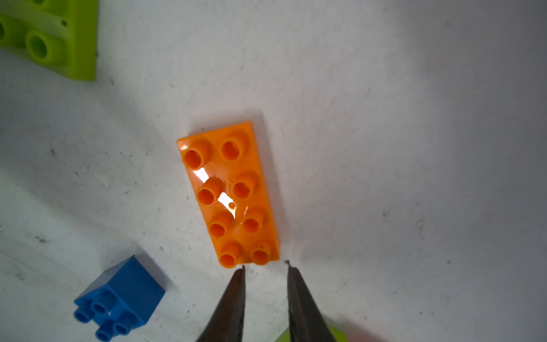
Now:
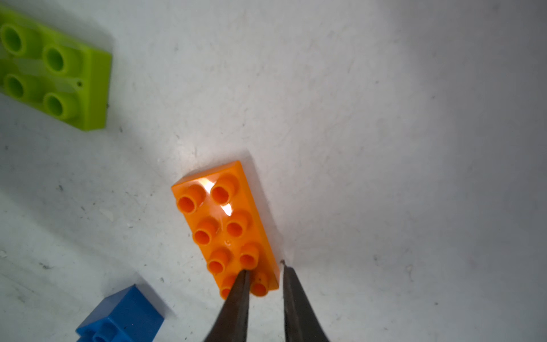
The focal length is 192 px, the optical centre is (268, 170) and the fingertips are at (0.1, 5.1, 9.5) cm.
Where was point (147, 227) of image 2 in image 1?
[143, 191]
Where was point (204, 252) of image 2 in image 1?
[206, 215]
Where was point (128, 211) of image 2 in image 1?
[124, 173]
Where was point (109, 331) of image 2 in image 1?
[108, 300]
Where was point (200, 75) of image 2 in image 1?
[194, 13]
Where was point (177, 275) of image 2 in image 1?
[177, 243]
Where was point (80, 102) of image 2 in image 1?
[65, 45]
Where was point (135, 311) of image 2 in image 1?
[135, 283]
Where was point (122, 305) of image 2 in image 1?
[120, 275]
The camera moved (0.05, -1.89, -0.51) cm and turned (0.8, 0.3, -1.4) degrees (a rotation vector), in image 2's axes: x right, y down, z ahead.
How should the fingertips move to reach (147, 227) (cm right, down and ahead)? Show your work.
In image 1: (143, 191)
Lens distortion: small
Corrected for the turn = (143, 191) rotated by (-0.8, -0.3, 1.4) degrees = (141, 191)
Disparity in y = 191 - 227 = -36 px
Pixels from centre = 191 - 170 = 21 px
Depth = (focal length * move down - pixels from centre * move ahead) / disparity = (192 * (-1.89) - 21 * (-0.51)) / (-36) = (-362.88 - (-10.71)) / (-36) = -352.17 / (-36) = 9.8 cm
Right of the camera ~ -6.2 cm
Down from the camera ~ 2.7 cm
Offset = (right, down, depth) - fingertips = (-6.2, 2.7, 9.8) - (0.1, 5.1, 9.5) = (-6.3, -2.4, 0.3) cm
Between the fingers? no
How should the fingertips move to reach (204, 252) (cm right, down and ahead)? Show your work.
In image 1: (206, 215)
Lens distortion: small
Corrected for the turn = (206, 215) rotated by (-0.8, -0.3, 1.4) degrees = (204, 216)
Disparity in y = 216 - 252 = -36 px
Pixels from centre = 216 - 170 = 46 px
Depth = (focal length * move down - pixels from centre * move ahead) / disparity = (192 * (-1.89) - 46 * (-0.51)) / (-36) = (-362.88 - (-23.46)) / (-36) = -339.42 / (-36) = 9.4 cm
Right of the camera ~ -3.1 cm
Down from the camera ~ 3.8 cm
Offset = (right, down, depth) - fingertips = (-3.1, 3.8, 9.4) - (0.1, 5.1, 9.5) = (-3.2, -1.3, -0.1) cm
Between the fingers? maybe
